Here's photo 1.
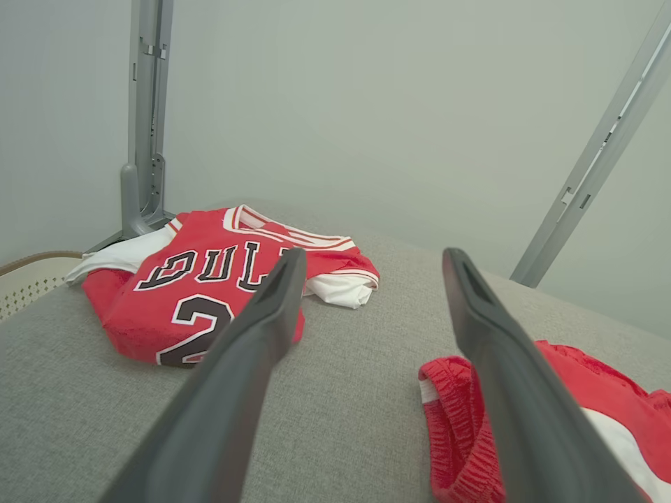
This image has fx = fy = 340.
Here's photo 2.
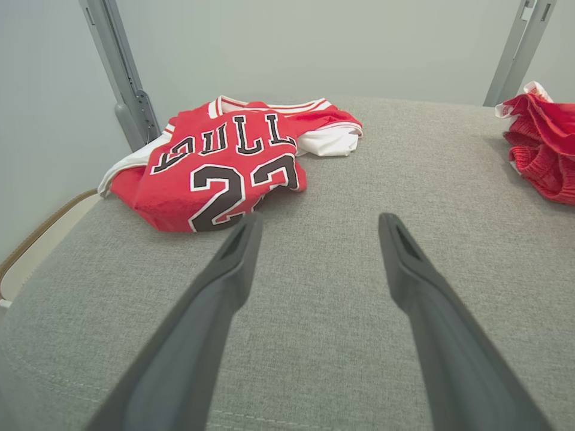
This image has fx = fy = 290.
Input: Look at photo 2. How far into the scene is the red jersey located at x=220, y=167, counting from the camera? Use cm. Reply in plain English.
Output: The depth is 24.2cm.
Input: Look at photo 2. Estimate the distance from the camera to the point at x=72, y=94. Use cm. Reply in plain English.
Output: It's roughly 62.8cm from the lens.
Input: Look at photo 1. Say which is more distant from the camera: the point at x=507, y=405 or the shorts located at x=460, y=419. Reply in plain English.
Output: The shorts located at x=460, y=419, I'd say.
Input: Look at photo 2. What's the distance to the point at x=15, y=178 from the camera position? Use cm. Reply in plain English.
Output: 52.0cm or so.
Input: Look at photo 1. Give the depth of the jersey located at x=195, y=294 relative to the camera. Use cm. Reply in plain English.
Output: It's roughly 25.8cm from the lens.
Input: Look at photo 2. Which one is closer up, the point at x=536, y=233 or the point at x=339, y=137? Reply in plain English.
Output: The closer one is the point at x=536, y=233.
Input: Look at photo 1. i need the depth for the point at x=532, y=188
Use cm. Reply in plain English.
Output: I'd estimate 73.5cm.
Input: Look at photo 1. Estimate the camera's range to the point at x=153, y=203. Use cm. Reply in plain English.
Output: Its depth is about 95.4cm.
